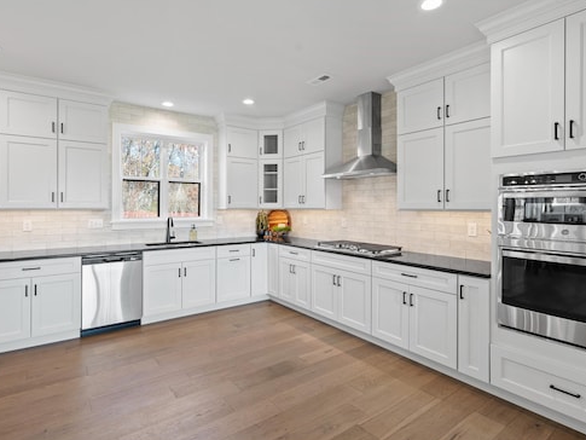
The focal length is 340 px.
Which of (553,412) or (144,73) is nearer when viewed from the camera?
(553,412)

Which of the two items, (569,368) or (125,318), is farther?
(125,318)

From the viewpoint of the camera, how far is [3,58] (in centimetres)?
297

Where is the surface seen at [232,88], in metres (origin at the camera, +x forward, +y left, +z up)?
(3.89, 0.70, 1.52)

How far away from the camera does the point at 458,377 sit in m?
2.90

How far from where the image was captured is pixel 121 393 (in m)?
2.57

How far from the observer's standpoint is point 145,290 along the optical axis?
13.1ft

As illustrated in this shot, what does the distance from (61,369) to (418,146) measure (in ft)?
12.5

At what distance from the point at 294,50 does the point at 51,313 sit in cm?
349

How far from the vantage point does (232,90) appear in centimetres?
393

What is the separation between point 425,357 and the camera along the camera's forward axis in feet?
10.1

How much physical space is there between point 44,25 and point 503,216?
3.66m

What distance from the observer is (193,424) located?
7.36ft

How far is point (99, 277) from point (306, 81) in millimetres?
3112

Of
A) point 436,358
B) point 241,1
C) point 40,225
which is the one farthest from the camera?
point 40,225

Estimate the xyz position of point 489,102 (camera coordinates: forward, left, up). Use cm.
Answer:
(286, -159, 96)

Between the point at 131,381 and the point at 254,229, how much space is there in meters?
3.14

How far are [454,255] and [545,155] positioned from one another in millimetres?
1371

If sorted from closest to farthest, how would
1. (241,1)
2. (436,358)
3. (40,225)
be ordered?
(241,1) < (436,358) < (40,225)

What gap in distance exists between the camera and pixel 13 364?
299 cm

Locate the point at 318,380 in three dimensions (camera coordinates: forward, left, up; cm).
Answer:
(286, -20, -129)

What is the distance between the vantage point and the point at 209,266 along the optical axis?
4508 mm
